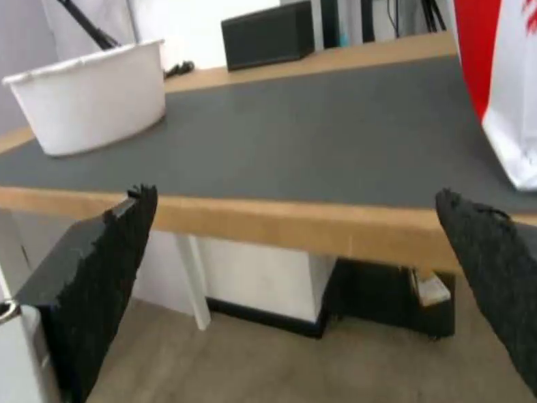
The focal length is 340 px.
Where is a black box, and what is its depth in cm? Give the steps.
Pixel: (270, 35)
Endpoints: (224, 42), (312, 28)
Size in pixels = sqrt((312 - 224)**2 + (42 - 28)**2) = 89 px
Actual size ~ 22.3 cm
Distance from the camera = focal length * actual size / size in pixels = 340 * 22.3 / 89 = 85.2 cm
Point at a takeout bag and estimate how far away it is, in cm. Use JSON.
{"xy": [520, 5], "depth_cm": 18.4}
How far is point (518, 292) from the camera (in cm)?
8.6
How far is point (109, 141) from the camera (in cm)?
47.9
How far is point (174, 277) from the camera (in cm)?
145.0
